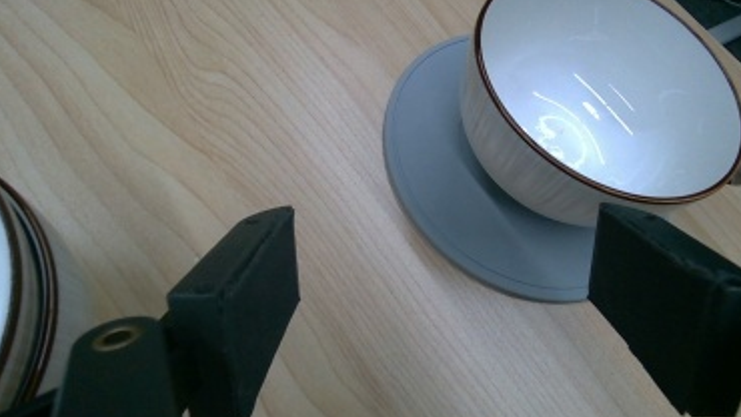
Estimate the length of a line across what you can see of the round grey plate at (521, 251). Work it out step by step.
Real size ≈ 13.6 cm
Edges: (403, 74), (552, 300)
Apparent size = √((552 − 403)² + (300 − 74)²) = 271 px
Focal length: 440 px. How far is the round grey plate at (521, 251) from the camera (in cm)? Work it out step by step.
Depth = focal length × real size ÷ apparent size = 440 × 13.6 ÷ 271 = 22.1 cm
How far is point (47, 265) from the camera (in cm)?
9.9
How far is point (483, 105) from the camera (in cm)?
16.1
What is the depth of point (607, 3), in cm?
19.6
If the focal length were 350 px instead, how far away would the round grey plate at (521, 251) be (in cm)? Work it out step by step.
Depth = focal length × real size ÷ apparent size = 350 × 13.6 ÷ 271 = 17.6 cm
